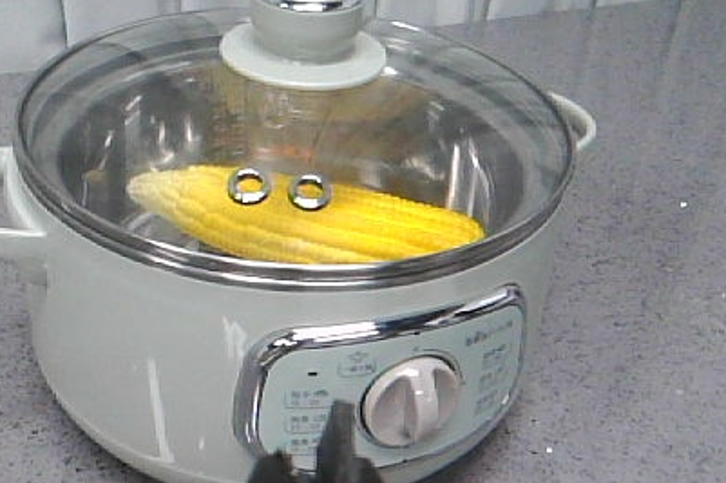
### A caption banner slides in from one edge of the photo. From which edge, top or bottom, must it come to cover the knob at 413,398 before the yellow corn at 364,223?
Bottom

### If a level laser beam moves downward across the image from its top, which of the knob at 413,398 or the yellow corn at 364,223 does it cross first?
The yellow corn

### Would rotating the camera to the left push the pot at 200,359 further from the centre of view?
No

